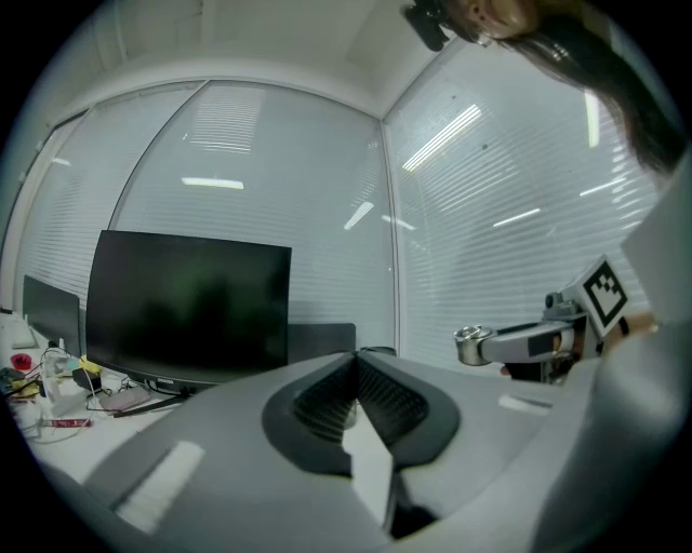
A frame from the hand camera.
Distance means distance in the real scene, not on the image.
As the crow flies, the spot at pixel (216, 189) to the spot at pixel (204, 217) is 125 mm.
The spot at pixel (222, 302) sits 326 mm from the camera.
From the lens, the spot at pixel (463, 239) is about 466 mm away.
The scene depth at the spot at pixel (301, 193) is 623 mm.
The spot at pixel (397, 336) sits 679 mm from the camera.
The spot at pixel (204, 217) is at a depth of 457 mm.
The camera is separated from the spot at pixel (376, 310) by 678 mm.
